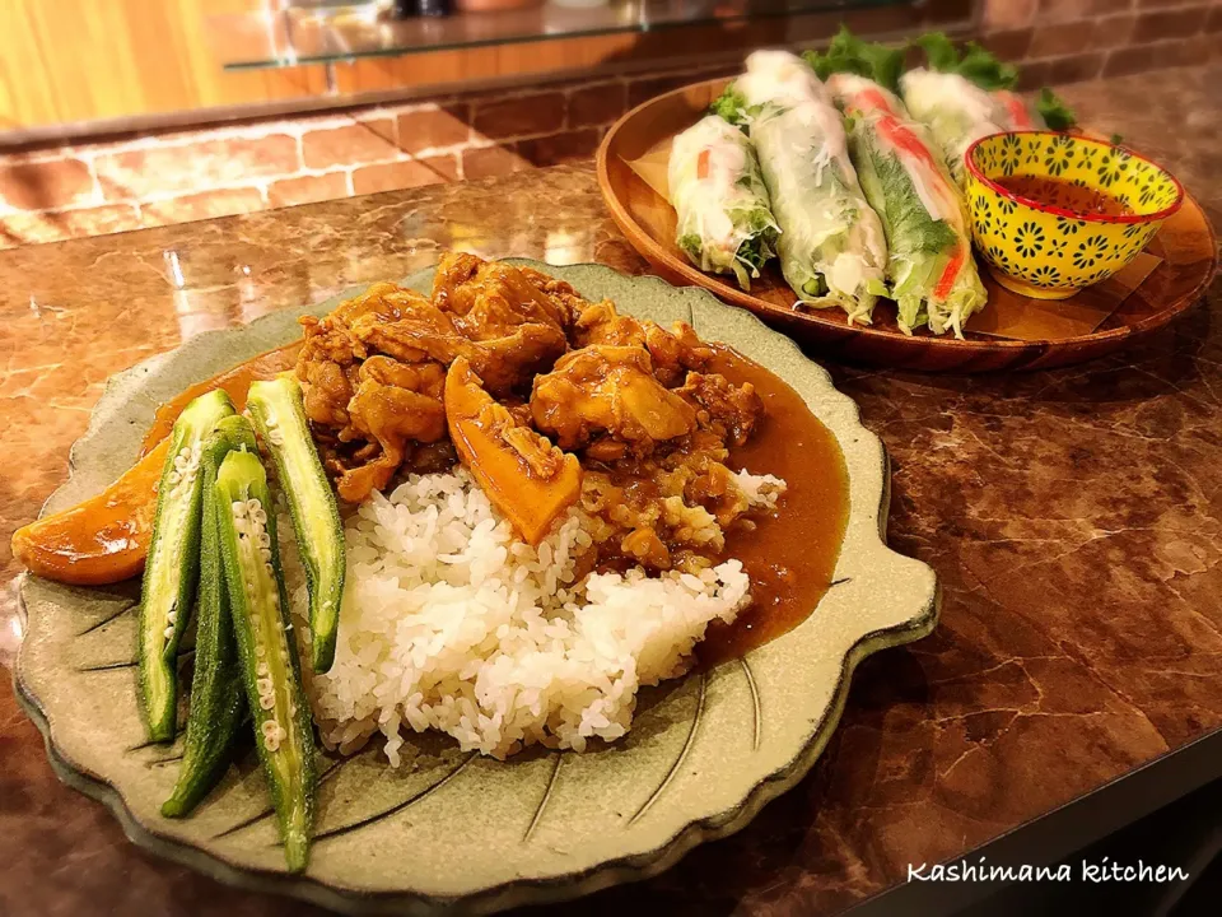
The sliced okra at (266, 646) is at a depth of 302 mm.
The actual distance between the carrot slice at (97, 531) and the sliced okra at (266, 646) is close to 58 mm.
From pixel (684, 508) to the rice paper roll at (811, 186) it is 173 mm.
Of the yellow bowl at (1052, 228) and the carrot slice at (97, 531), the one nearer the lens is the carrot slice.
